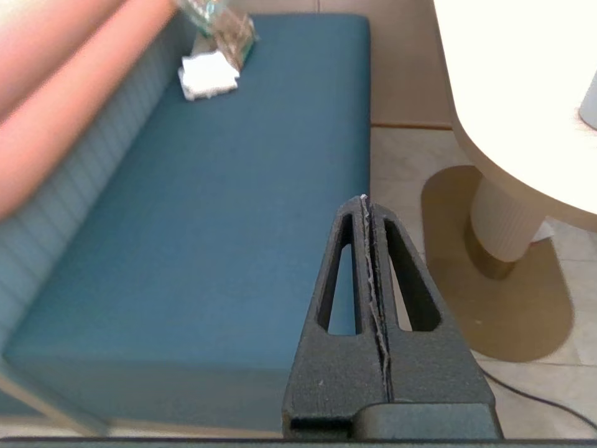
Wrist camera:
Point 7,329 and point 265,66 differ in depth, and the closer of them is point 7,329.
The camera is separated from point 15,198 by 604mm.
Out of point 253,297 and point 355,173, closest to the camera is point 253,297.
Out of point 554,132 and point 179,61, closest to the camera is point 554,132.
